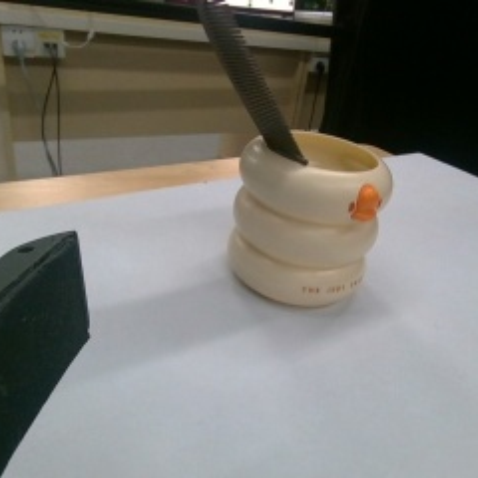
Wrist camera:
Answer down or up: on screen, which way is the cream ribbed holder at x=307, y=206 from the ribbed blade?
down
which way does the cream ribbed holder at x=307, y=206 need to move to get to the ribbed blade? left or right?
left
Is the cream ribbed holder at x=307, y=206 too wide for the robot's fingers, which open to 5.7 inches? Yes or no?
No
